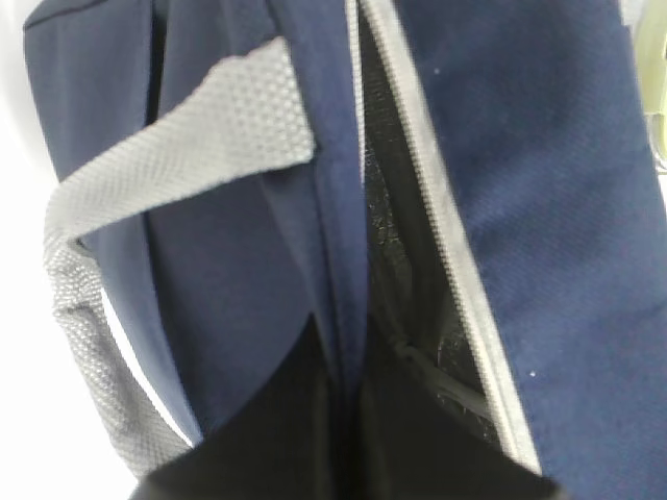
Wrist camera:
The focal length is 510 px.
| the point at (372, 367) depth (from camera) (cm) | 9 |
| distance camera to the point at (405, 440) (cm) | 7 |
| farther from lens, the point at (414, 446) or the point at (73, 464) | point at (73, 464) |
